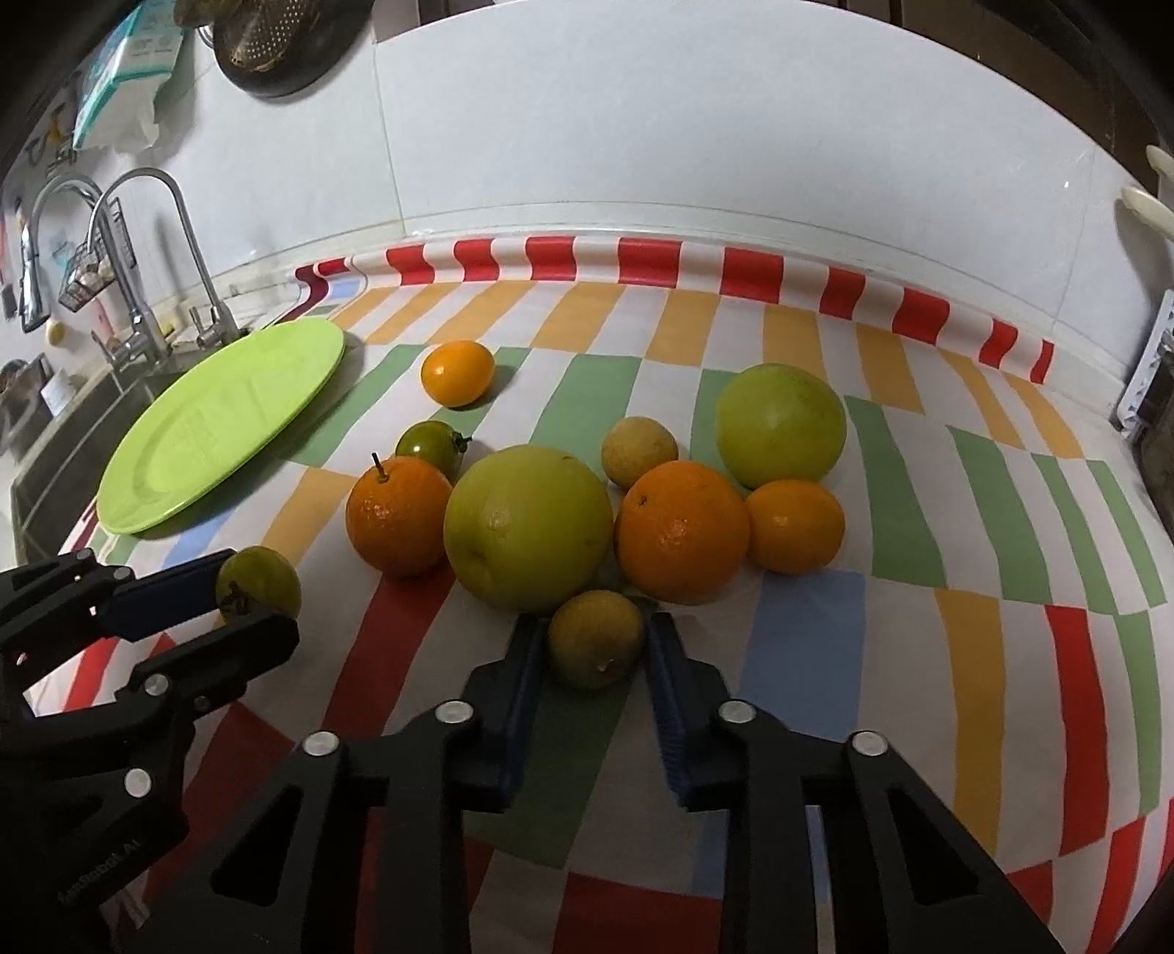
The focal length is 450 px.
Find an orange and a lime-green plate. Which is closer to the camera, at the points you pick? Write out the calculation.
Orange: at (682, 525), depth: about 12.1 cm
Lime-green plate: at (234, 402), depth: about 24.1 cm
Depths: 12.1 < 24.1
Answer: orange
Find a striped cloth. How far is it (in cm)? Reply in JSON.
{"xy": [976, 468], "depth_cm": 17.4}
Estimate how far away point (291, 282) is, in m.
0.38
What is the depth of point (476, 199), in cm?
30.4
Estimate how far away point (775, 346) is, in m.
0.25
